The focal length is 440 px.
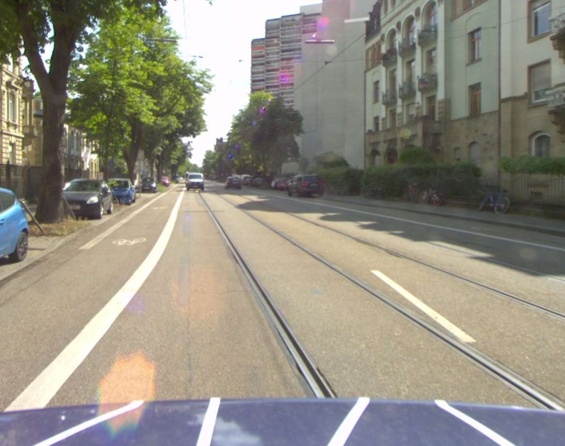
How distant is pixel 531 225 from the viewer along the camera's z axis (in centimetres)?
1527

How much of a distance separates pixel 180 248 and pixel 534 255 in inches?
296

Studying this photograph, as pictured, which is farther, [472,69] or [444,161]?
[444,161]

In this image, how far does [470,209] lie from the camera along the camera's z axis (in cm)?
2027

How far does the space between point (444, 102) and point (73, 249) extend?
28.2 meters

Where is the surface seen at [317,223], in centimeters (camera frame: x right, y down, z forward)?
(102, -2, 1531)

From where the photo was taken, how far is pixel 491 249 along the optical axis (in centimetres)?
1095

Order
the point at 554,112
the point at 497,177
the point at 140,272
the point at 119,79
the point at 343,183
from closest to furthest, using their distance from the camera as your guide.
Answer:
the point at 140,272, the point at 119,79, the point at 554,112, the point at 497,177, the point at 343,183

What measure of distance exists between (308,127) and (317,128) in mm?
1389

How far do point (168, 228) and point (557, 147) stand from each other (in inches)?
794

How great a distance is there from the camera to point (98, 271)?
7.60m

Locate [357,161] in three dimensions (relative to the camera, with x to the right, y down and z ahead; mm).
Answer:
(8253, -7346, 52646)

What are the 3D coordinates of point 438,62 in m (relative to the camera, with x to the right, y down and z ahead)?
(10.78, -11.46, 32.29)

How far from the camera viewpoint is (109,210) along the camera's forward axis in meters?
17.4

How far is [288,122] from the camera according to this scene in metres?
61.0

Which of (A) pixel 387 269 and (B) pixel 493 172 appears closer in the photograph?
(A) pixel 387 269

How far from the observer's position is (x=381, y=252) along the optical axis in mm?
9932

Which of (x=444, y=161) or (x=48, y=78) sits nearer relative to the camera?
(x=48, y=78)

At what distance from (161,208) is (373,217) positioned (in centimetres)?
1068

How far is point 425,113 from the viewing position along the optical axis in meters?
34.4

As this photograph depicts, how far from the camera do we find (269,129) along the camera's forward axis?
58.0 metres

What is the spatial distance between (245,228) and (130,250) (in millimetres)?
4552

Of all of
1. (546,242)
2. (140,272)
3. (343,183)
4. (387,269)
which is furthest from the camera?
(343,183)
